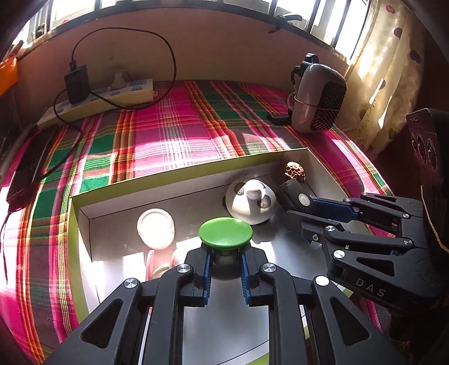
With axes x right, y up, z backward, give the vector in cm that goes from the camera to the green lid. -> (0.0, -2.5, -9.9)
